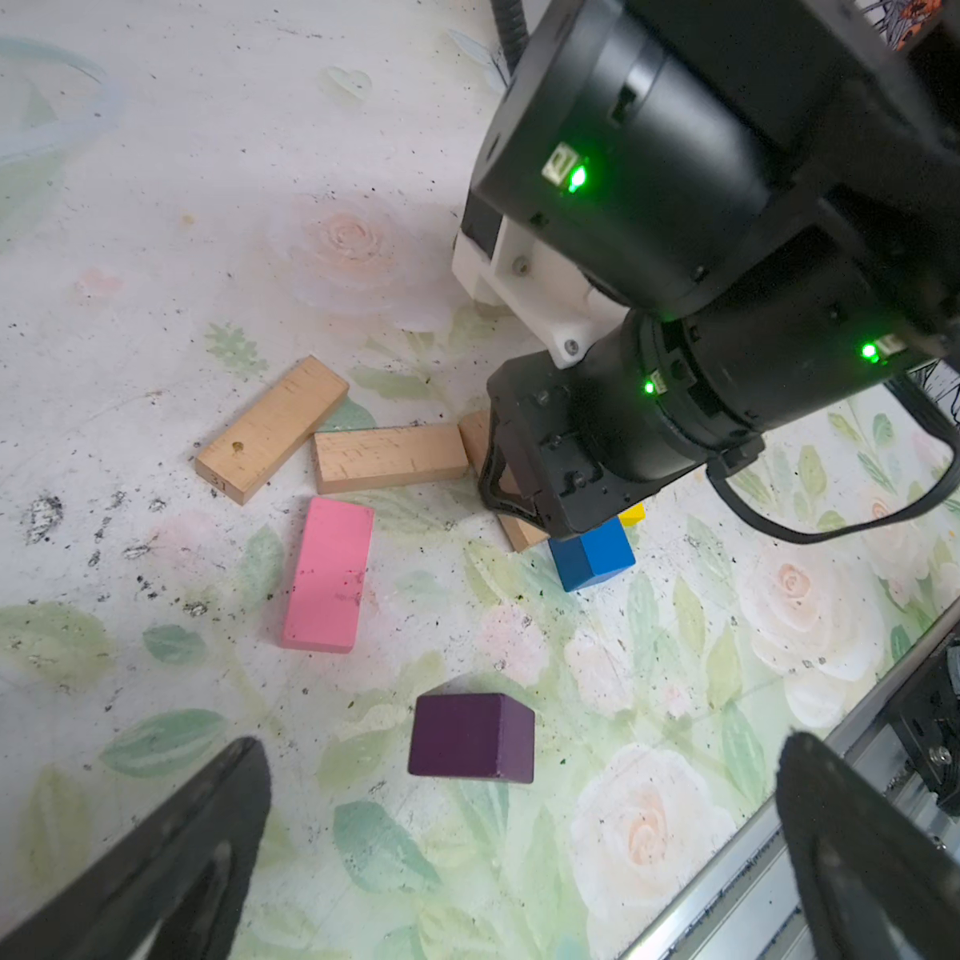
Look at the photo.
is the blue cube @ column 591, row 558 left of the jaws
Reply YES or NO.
NO
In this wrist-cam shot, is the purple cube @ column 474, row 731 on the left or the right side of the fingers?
left
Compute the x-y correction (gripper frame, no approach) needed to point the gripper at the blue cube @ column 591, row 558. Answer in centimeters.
right: 3.5 cm / down: 7.8 cm
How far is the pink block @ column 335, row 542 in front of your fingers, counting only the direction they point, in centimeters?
approx. 13.9 cm
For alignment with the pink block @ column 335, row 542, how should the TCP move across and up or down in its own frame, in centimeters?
left: 8.3 cm / down: 4.9 cm
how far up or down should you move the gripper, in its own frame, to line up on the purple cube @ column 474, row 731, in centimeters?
down: 10.5 cm
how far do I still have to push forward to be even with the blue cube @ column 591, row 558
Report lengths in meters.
approx. 0.165 m
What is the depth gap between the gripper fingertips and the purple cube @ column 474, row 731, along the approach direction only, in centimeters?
approx. 9.1 cm
